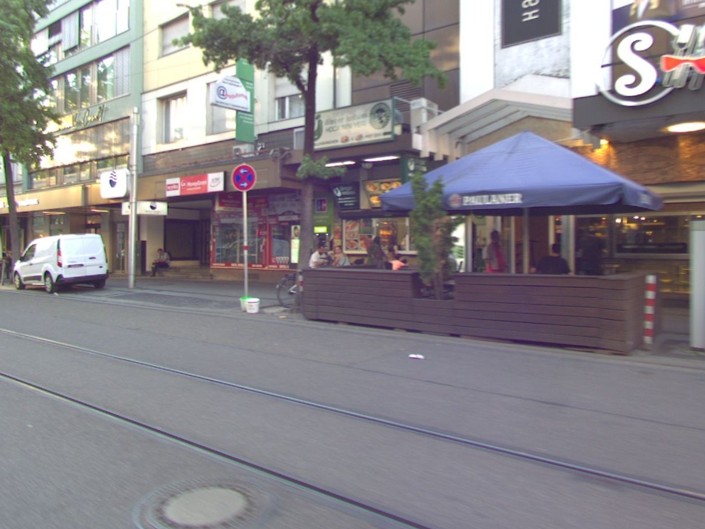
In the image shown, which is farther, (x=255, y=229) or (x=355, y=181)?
(x=255, y=229)

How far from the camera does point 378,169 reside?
53.1ft

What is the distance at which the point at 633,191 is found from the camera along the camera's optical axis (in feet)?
27.0

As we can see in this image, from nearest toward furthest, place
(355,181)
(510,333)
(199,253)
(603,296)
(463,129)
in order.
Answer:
1. (603,296)
2. (510,333)
3. (463,129)
4. (355,181)
5. (199,253)

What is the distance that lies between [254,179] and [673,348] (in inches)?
337

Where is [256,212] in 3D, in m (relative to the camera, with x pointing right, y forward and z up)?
(-3.37, 19.57, 1.76)

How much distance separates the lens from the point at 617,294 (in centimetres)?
771

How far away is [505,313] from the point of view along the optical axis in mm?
8918

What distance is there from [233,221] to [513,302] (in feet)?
44.9

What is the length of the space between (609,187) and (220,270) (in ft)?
50.5

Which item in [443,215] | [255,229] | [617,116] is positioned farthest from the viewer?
[255,229]

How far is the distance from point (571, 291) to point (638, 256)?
5176mm

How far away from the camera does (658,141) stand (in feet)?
37.8

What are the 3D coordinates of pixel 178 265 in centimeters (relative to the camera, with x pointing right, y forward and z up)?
(-781, 2515, -4)

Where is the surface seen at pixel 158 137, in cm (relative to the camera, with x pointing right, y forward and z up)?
(-819, 2333, 517)

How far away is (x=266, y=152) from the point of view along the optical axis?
51.7ft

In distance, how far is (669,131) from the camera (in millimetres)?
10825

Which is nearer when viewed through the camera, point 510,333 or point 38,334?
point 510,333

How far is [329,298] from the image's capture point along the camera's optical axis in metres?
10.7

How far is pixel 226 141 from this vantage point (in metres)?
20.5

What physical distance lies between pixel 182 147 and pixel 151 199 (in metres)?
3.64

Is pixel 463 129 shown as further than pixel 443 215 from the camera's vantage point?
Yes

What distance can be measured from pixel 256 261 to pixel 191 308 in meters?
5.66
